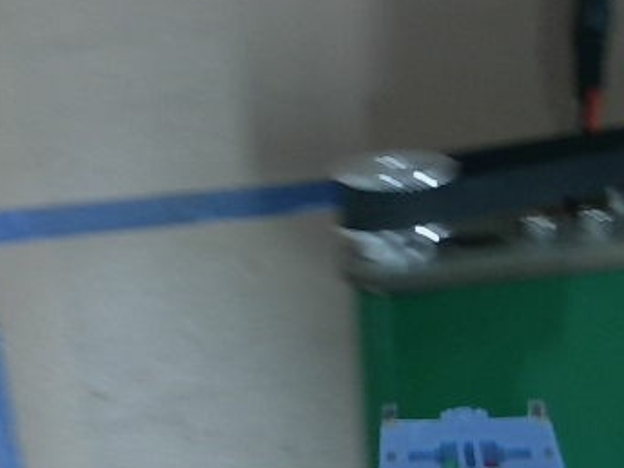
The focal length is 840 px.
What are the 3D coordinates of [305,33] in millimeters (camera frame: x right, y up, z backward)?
(-2, 57, -240)

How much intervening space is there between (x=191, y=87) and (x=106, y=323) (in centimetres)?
7.7

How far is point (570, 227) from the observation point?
196mm

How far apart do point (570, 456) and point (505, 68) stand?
0.11 meters

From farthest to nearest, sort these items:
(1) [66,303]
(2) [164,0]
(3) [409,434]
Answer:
(1) [66,303] > (2) [164,0] > (3) [409,434]

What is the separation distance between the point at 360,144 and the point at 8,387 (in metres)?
0.13

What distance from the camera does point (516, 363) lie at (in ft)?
0.64

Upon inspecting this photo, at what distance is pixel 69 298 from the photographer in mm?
261

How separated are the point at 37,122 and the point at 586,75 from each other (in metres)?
0.16

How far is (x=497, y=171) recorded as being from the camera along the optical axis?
188 millimetres

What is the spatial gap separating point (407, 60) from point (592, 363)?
10.2cm

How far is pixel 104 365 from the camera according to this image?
10.57 inches

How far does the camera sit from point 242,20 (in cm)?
23.9

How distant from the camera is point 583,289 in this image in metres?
0.19

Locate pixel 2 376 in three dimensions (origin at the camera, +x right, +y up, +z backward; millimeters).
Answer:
(-94, -44, -268)

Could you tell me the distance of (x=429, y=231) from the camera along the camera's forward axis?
185 millimetres

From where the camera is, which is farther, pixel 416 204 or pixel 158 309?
pixel 158 309

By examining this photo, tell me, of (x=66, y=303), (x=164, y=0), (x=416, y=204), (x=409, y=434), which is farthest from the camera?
(x=66, y=303)

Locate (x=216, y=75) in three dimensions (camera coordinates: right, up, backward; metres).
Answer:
(-0.027, 0.045, -0.243)

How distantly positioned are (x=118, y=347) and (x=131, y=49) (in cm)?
9.1

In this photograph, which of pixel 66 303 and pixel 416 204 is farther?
pixel 66 303

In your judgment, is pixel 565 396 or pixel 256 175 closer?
pixel 565 396

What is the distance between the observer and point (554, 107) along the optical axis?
249mm
